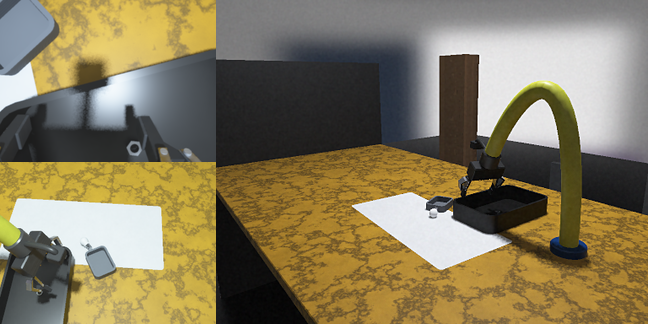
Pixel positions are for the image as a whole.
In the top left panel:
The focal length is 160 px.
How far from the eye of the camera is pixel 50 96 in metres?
0.149

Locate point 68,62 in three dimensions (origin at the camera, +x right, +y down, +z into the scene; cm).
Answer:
(-5.0, -2.4, 20.3)

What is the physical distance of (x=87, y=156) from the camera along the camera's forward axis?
0.201m

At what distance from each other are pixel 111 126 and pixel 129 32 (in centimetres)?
11.8

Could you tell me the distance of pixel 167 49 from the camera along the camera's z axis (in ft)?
0.682

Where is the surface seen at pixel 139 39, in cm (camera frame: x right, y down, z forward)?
(3.9, -5.1, 20.7)

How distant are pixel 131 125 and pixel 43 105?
11.0cm

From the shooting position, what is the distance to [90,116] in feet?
0.660

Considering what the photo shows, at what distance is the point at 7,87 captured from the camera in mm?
200

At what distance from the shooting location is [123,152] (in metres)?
0.203

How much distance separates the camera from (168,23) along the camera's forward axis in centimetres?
20.8

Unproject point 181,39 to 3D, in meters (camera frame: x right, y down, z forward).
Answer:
(0.090, -0.052, 0.209)

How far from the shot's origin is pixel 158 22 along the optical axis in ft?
0.681

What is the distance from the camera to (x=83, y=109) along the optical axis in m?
0.201
